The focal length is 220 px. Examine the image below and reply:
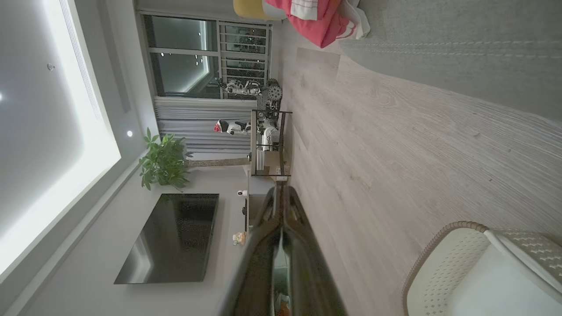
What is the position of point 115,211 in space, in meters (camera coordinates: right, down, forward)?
(-2.059, 0.659, 2.715)

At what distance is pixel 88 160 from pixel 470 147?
12.455ft

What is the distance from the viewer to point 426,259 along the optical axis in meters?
0.44

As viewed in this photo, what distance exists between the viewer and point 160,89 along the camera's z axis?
399.3cm

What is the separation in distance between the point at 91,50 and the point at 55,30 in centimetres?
46.1

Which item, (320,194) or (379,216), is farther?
(320,194)

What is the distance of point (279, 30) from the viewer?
3455 mm

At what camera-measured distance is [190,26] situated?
3.54m

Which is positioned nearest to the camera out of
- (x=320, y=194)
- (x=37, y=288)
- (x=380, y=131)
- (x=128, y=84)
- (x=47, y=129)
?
(x=380, y=131)

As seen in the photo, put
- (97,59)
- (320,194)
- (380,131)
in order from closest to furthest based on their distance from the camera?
(380,131) → (320,194) → (97,59)

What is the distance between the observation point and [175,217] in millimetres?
2648

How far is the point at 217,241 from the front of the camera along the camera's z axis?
2357 millimetres

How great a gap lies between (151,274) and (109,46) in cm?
319.1

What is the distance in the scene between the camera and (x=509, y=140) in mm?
414

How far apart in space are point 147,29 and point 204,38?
36.05 inches

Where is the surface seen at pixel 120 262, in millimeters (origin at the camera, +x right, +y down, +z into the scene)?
(-1575, 1023, 2137)

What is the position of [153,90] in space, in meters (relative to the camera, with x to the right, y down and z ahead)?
(-2.208, -1.190, 3.804)

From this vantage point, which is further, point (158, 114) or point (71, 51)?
point (158, 114)

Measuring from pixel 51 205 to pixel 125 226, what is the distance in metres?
0.77

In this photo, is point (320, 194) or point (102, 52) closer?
point (320, 194)

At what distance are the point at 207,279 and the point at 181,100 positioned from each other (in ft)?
9.82

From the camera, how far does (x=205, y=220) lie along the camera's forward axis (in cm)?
258.1

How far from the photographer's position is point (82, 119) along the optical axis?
2.78 metres
